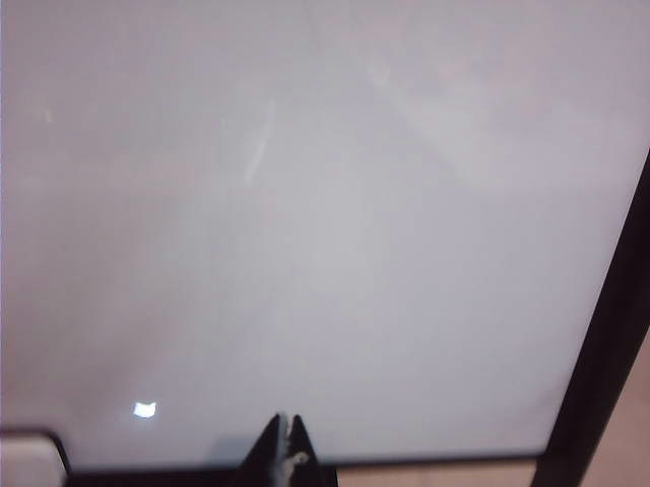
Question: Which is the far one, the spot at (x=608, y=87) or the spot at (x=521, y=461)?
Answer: It would be the spot at (x=521, y=461).

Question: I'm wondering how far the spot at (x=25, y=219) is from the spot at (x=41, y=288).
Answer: I'd say 5.3 cm.

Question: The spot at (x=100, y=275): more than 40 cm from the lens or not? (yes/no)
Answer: no

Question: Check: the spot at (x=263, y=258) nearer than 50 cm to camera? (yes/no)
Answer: yes

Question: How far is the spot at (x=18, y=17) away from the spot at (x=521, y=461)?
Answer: approx 50.9 cm

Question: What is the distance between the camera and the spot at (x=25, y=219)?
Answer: Roughly 29.6 cm.

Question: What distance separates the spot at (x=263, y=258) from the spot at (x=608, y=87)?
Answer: approx 23.7 cm

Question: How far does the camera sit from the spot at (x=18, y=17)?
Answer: It's about 24.2 cm away.

